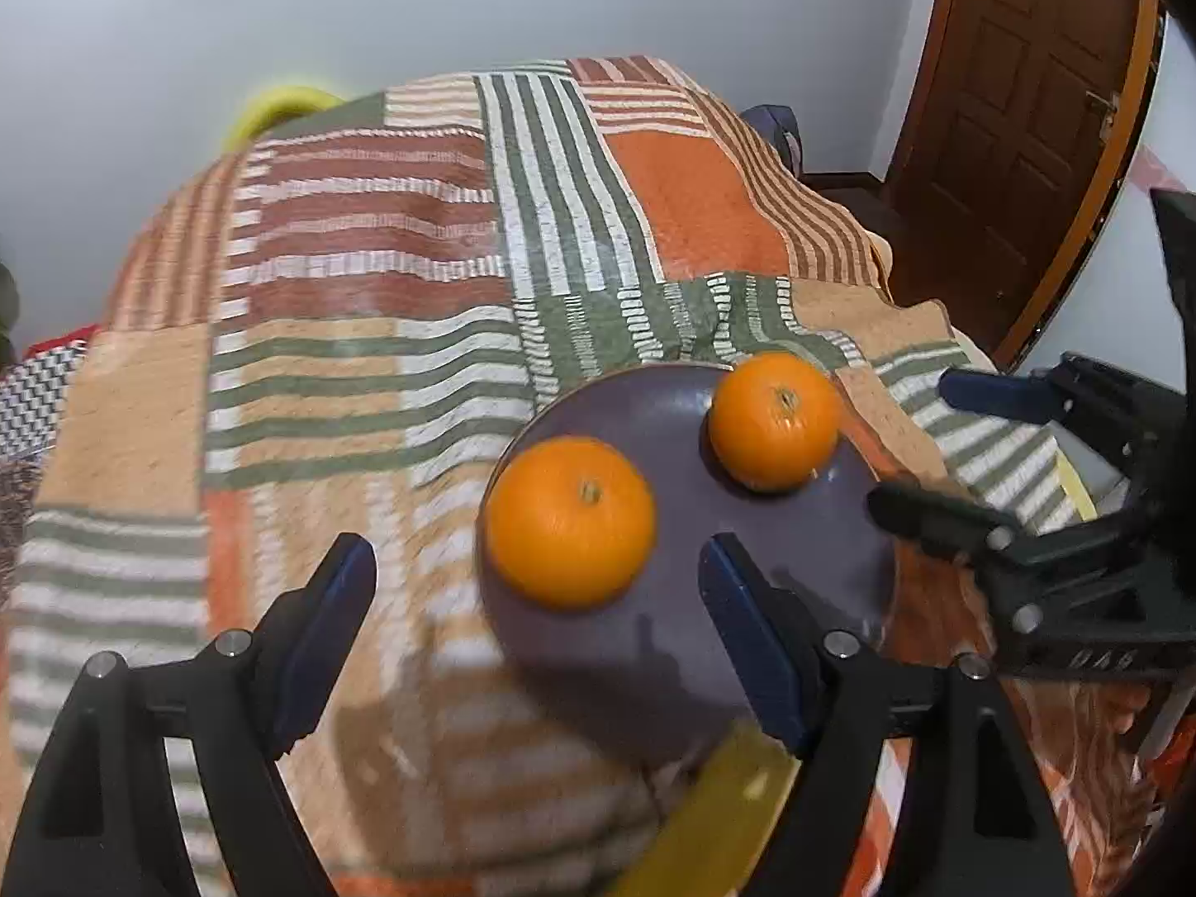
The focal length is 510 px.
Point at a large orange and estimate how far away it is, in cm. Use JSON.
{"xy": [567, 516], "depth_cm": 17.7}
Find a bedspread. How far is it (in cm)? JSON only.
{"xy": [333, 329], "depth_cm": 28.0}
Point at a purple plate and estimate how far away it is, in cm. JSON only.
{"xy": [636, 673], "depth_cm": 18.4}
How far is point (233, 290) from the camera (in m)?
0.275
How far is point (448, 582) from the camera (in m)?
0.203
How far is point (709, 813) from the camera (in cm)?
11.6
